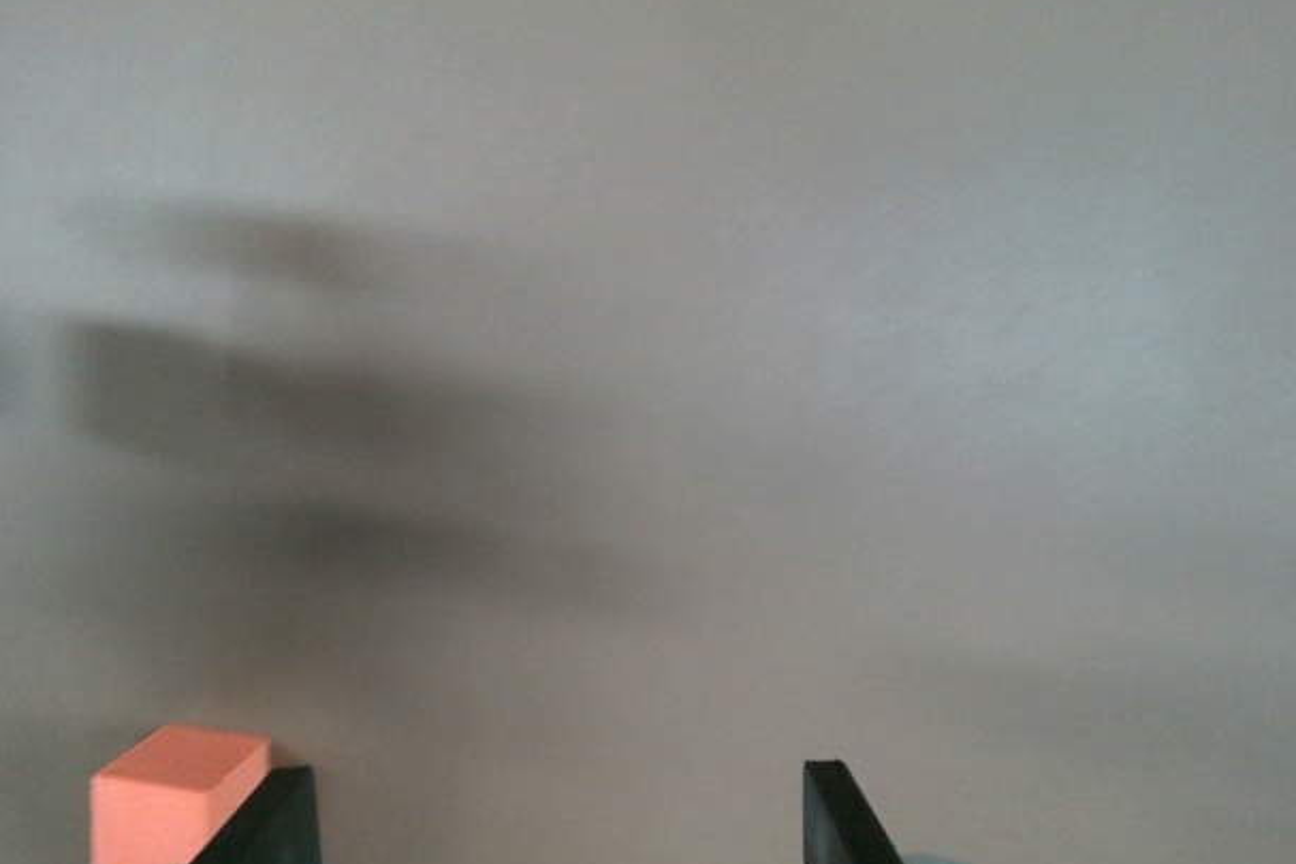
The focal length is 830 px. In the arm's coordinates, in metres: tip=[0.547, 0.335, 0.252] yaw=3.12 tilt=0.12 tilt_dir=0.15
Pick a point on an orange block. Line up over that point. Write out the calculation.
Orange block: pixel (165, 794)
Spot straight below the gripper: (653, 521)
Error right in the image ≈ -0.228 m
Error up in the image ≈ -0.121 m
Image right, in the arm's axes = (cos(yaw), sin(yaw)) = (cos(3.12), sin(3.12)) = (-1.000, 0.022)
Image up, in the arm's axes = (-sin(yaw), cos(yaw)) = (-0.022, -1.000)
Move = error right * image right + error up * image up = -0.228 * (-1.000, 0.022) + (-0.121) * (-0.022, -1.000) = (0.231, 0.116) m
Goal = tip + move = (0.547, 0.335) + (0.231, 0.116) = (0.778, 0.451) m
Length of the move = sqrt(0.231^2 + 0.116^2) = 0.258 m
Lined up before moving (within 0.02 m)? 0.258 >= 0.02, so no
